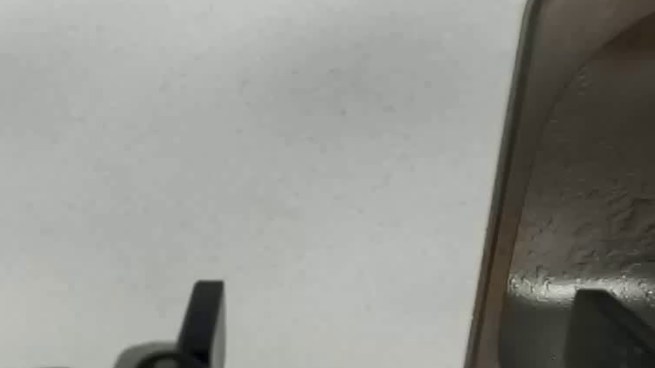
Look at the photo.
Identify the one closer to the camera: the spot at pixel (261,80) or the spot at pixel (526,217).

The spot at pixel (261,80).

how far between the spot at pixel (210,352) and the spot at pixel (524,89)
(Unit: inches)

12.5 in.

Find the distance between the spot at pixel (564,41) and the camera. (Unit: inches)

15.1 in.

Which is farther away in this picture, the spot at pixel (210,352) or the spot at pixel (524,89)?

The spot at pixel (524,89).

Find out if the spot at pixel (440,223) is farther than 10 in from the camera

Yes.

